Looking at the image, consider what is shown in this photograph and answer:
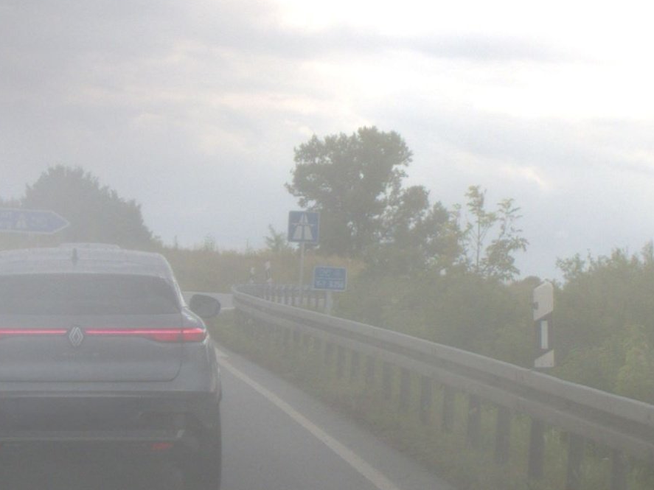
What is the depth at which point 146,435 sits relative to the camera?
546 inches

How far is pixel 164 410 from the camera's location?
45.6ft

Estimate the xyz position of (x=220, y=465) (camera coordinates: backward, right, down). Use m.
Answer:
(-13.91, -0.59, 1.21)

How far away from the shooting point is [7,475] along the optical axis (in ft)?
45.2

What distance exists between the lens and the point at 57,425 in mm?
13788

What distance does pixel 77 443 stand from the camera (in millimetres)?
13813

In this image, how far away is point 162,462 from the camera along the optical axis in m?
13.9

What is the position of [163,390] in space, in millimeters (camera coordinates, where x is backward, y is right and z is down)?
(-13878, -899, 797)

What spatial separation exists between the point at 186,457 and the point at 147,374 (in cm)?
51

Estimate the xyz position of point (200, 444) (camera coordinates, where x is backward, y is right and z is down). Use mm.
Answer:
(-13936, -695, 1096)

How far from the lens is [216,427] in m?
13.9

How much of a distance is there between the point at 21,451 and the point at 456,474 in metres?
4.07

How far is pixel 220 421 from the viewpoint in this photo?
13.9 m

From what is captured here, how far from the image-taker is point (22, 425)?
13803mm
